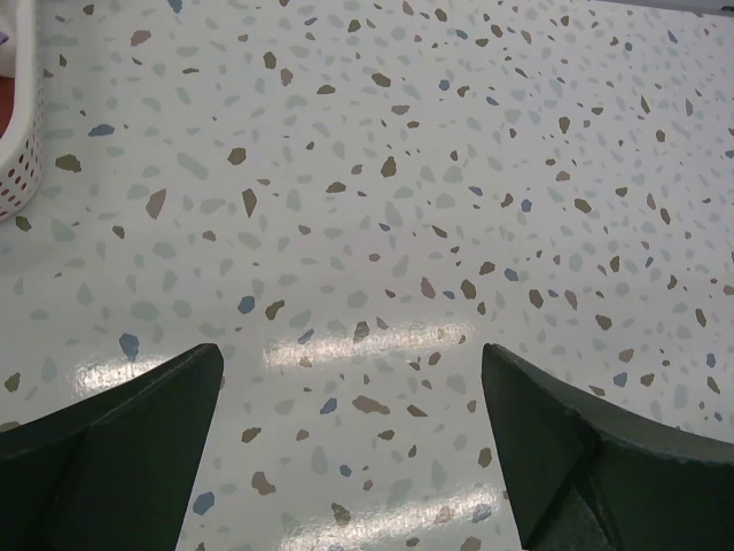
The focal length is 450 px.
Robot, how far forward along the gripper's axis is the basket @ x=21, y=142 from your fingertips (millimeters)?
Roughly 160 mm ahead of the tips.
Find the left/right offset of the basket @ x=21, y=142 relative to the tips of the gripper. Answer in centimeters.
About 20.4 cm to the left, I think.
